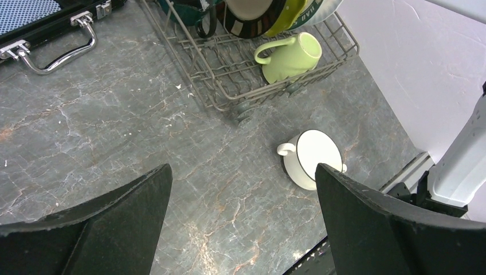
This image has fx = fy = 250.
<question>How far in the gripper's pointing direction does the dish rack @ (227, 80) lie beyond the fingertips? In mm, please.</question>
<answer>The dish rack @ (227, 80): 310 mm.</answer>
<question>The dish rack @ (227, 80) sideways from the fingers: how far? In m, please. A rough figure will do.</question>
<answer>Should be 0.03 m left.</answer>
